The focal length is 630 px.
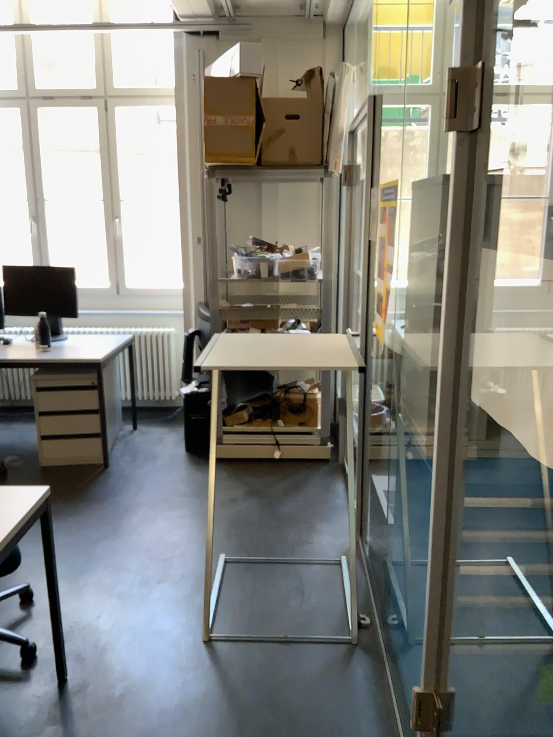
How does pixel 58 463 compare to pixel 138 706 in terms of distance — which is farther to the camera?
pixel 58 463

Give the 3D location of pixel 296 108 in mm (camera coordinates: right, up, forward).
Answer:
(115, 1515, 3666)

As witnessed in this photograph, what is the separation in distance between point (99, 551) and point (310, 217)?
2.64m

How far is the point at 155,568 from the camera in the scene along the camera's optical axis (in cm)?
291

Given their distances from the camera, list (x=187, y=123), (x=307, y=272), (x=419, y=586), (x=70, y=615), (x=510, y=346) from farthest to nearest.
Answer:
(x=187, y=123) → (x=307, y=272) → (x=70, y=615) → (x=419, y=586) → (x=510, y=346)

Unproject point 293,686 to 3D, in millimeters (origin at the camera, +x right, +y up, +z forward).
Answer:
(58, -1101, 2201)

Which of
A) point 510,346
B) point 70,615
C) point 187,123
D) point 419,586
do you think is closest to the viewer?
point 510,346

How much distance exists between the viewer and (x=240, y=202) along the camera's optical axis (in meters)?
4.59

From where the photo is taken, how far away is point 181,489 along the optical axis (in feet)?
12.4

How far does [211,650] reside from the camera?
7.78 ft

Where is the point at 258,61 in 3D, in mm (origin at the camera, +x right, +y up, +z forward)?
(-127, 2121, 4343)

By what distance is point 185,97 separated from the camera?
174 inches

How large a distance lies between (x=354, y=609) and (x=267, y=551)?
2.06ft

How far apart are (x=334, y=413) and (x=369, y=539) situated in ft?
4.01

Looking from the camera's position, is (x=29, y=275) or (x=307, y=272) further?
(x=29, y=275)

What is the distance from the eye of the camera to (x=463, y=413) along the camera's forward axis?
1398 mm

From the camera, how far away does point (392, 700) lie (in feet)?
7.02

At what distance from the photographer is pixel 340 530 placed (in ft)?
10.7

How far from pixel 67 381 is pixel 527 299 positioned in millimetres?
3560

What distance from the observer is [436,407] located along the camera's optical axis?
1.61m

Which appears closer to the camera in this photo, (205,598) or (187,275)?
(205,598)

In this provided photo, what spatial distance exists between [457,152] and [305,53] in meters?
3.42

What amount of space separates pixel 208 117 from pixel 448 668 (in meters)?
3.06
